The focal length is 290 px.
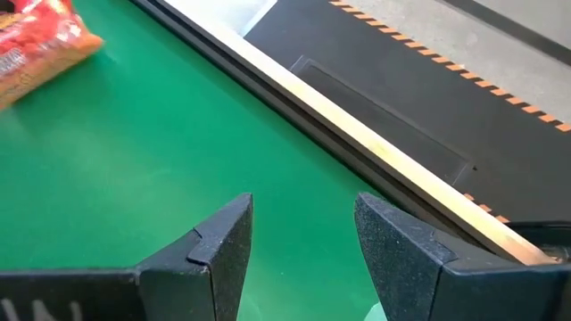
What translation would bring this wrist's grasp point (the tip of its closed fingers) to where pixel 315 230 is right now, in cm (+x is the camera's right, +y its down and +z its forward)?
(1.7, 4.2, 14.0)

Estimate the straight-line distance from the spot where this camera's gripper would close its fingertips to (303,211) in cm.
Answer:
14.8

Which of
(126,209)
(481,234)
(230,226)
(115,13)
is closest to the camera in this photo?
(230,226)

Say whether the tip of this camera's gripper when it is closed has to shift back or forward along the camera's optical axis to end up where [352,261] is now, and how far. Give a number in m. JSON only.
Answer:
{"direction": "forward", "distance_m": 0.131}

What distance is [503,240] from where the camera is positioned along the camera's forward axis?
229 millimetres

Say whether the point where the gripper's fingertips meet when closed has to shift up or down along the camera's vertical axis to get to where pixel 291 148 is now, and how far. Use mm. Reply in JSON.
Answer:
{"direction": "up", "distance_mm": 30}

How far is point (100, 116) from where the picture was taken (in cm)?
29.8

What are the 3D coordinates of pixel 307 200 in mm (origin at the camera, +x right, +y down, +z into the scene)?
(21, 35, 257)

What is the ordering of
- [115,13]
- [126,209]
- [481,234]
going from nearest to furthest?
1. [481,234]
2. [126,209]
3. [115,13]

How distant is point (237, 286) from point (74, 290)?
5.4cm

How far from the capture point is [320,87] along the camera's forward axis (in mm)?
299

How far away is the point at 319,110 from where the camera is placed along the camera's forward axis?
26.7 cm

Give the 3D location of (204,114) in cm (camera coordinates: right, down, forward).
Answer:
(-7.8, -4.6, 28.8)

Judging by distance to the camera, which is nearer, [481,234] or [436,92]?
[481,234]

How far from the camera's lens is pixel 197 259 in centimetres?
6.1

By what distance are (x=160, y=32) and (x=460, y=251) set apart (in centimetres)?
35.2

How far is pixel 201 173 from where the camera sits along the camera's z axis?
27.2 cm

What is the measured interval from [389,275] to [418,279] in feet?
0.05

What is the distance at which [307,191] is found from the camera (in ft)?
0.85

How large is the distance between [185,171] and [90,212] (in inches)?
3.81

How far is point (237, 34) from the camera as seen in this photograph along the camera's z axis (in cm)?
30.0

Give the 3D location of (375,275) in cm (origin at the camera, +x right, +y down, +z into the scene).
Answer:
(2.9, 3.6, 9.0)

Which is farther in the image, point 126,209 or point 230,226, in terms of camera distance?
point 126,209

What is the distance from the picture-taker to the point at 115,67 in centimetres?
31.3

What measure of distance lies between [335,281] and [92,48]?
13.38 inches

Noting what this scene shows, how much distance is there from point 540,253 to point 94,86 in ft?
1.45
